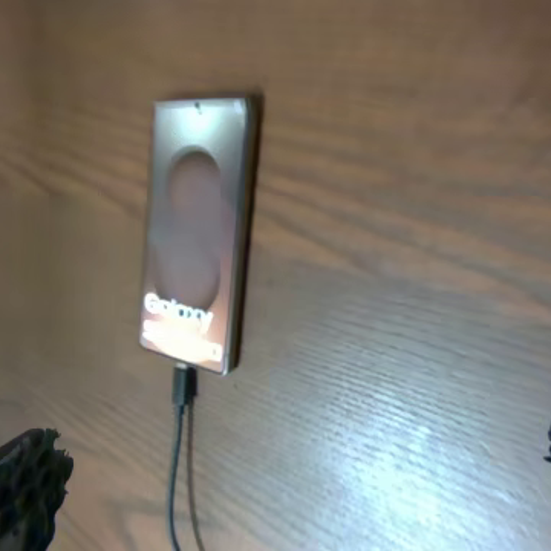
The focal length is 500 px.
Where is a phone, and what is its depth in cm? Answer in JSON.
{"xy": [204, 150], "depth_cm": 29.6}
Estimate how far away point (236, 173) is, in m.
0.285
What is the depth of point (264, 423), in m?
0.296
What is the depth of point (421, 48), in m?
0.238
